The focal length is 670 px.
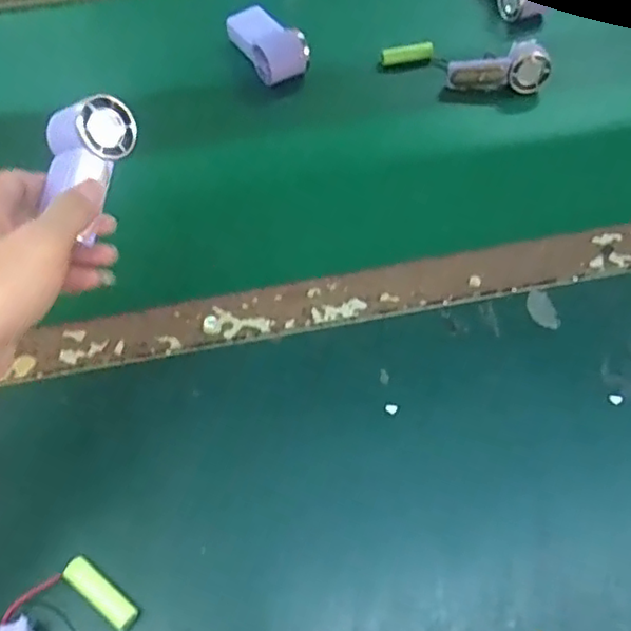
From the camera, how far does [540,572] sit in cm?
41.4

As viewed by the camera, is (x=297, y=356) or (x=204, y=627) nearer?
(x=204, y=627)

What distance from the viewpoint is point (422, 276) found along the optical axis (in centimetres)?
52.1

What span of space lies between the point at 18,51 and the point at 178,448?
0.45 meters

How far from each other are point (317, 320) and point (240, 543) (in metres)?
0.17

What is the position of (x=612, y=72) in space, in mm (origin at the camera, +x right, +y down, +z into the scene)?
(290, -237, 652)

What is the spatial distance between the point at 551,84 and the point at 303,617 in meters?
0.53

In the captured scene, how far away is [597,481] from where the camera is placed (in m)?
0.44

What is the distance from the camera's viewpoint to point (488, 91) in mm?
641

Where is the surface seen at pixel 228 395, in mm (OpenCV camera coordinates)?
(-62, 56, 472)

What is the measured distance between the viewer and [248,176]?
2.142ft

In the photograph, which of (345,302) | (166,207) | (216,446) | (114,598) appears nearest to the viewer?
(114,598)

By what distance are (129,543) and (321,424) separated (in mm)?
146

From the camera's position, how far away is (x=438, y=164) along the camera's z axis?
0.65m

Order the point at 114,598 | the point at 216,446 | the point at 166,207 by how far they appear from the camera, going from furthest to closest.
the point at 166,207 > the point at 216,446 > the point at 114,598

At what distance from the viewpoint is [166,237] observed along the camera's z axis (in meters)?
0.65

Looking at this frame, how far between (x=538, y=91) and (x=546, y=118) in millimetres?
30

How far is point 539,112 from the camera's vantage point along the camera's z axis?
639 millimetres

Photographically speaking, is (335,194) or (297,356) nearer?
(297,356)

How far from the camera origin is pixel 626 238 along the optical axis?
0.54 metres

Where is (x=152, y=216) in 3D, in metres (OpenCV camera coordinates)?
(-0.156, -0.095, 0.640)

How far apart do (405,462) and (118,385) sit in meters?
0.21

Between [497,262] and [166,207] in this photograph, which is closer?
[497,262]
